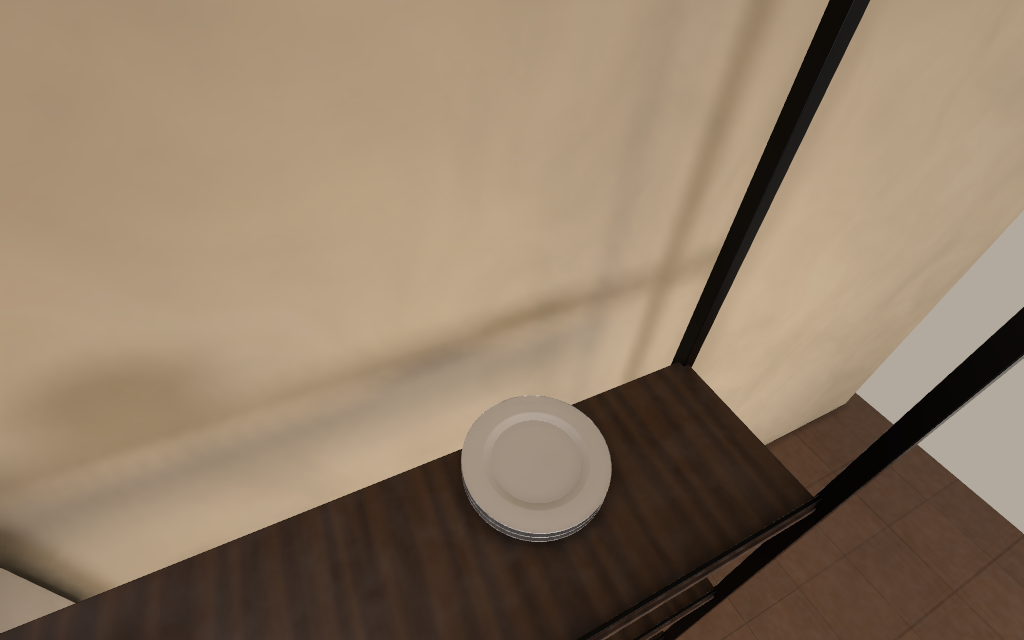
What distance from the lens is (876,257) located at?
5.595 ft

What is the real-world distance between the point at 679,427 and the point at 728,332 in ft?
2.684

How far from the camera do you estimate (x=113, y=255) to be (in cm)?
59.0

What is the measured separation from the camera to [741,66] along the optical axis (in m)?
0.839

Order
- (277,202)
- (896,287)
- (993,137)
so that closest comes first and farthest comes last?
(277,202) < (993,137) < (896,287)

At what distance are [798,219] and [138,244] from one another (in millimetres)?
1425

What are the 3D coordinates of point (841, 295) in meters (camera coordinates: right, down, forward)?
(1.245, -0.093, 1.800)

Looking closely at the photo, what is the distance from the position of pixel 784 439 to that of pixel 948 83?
7.491 ft

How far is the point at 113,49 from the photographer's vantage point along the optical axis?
1.536ft

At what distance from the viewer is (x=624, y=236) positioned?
1004 millimetres

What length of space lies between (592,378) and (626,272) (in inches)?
15.07

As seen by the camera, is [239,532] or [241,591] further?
[239,532]

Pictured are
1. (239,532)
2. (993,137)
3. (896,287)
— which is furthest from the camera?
(896,287)

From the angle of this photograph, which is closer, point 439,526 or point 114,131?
point 114,131

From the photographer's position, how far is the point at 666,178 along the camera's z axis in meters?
0.944

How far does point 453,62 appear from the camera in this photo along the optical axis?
2.030ft

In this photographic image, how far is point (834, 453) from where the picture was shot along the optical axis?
2879mm

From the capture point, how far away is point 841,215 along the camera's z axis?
1.375 metres

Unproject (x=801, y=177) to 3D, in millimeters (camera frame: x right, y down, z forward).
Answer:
(701, -345, 1154)

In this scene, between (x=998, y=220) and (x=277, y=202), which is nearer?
(x=277, y=202)

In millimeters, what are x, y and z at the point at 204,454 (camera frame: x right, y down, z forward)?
(-568, 249, 881)

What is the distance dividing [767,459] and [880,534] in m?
2.460

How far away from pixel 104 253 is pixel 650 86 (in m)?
0.811
